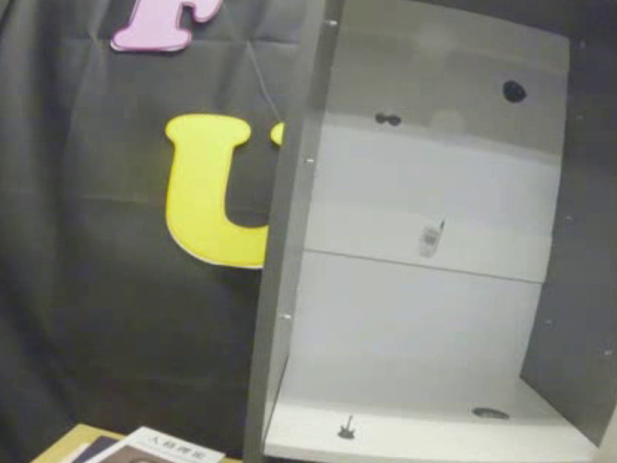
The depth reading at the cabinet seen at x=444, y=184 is 652 millimeters.
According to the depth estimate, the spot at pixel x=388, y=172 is 656 millimeters from the camera.
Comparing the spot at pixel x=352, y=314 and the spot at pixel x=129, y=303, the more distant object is the spot at pixel x=129, y=303.
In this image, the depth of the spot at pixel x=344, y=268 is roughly 659 millimeters.
